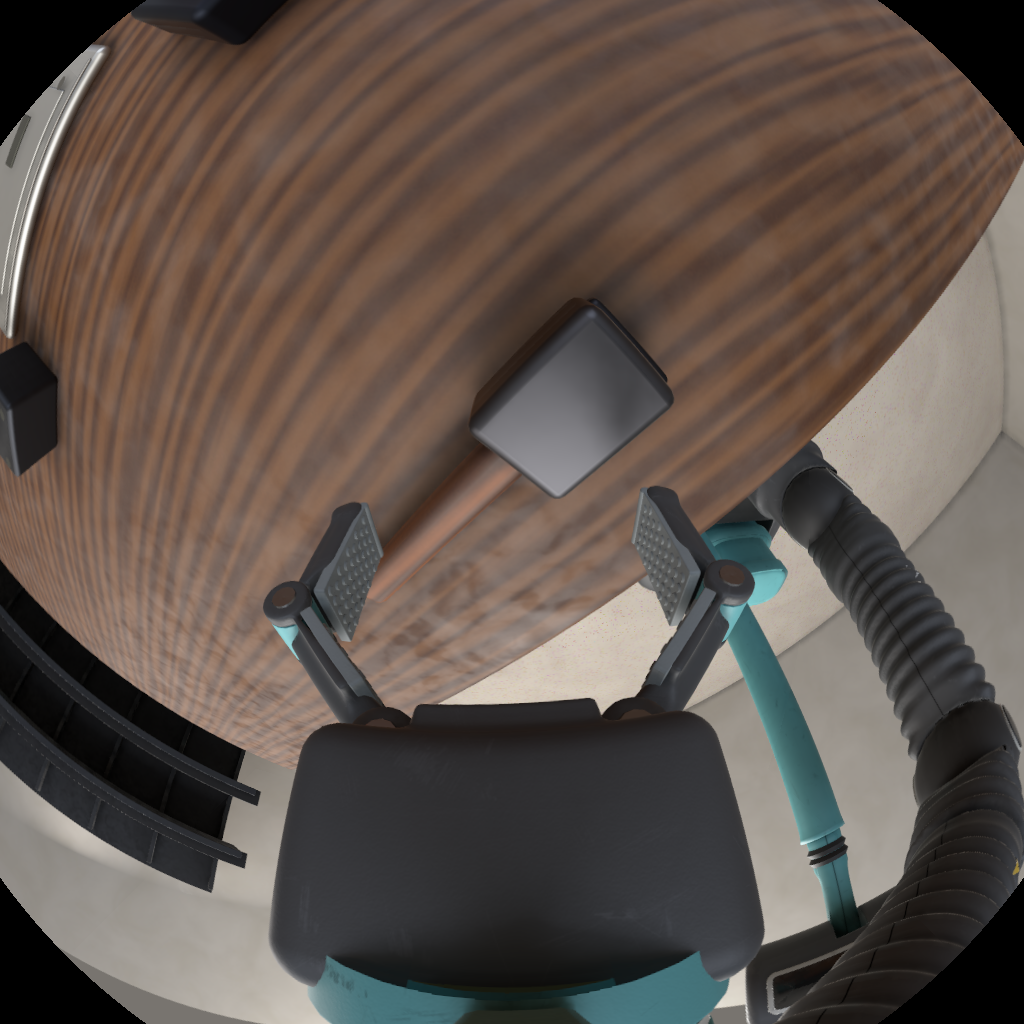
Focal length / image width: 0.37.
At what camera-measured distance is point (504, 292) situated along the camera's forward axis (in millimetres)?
150

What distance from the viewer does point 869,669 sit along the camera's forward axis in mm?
1324

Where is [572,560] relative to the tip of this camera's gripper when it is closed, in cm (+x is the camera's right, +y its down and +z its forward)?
(4.2, 2.8, 10.7)

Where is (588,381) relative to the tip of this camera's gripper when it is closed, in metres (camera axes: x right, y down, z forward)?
(0.031, -0.052, -0.002)

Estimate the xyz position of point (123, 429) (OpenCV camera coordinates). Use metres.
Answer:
(-0.282, -0.060, 0.167)

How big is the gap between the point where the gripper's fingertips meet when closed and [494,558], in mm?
107

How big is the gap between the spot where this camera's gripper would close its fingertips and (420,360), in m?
0.091

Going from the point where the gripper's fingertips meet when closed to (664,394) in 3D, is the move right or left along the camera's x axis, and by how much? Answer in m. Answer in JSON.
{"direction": "right", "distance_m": 0.063}

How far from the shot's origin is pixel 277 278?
135 millimetres

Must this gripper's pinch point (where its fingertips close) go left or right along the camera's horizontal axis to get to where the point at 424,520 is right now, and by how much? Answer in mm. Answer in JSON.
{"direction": "left", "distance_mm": 43}

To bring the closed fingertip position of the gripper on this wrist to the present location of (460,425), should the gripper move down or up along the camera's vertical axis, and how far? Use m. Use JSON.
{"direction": "up", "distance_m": 0.047}

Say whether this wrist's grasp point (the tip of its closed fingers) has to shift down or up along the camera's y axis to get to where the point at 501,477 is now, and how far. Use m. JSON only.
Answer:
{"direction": "up", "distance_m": 0.019}

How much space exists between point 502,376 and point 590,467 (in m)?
0.053

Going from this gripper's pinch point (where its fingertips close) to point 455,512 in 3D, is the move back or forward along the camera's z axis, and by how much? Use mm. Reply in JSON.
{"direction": "forward", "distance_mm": 51}

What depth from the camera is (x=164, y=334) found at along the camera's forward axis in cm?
13.8

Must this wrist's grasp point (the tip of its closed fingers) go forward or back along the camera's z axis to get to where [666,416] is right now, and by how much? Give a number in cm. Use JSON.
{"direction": "forward", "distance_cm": 5.0}

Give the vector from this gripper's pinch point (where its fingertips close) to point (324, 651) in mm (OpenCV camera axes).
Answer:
(-41, 30, -59)

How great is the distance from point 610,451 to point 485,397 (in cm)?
5.6

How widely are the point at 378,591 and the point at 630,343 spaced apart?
197 millimetres

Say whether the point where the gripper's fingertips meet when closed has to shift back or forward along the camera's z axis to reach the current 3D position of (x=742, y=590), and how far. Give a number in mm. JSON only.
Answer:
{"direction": "back", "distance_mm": 52}
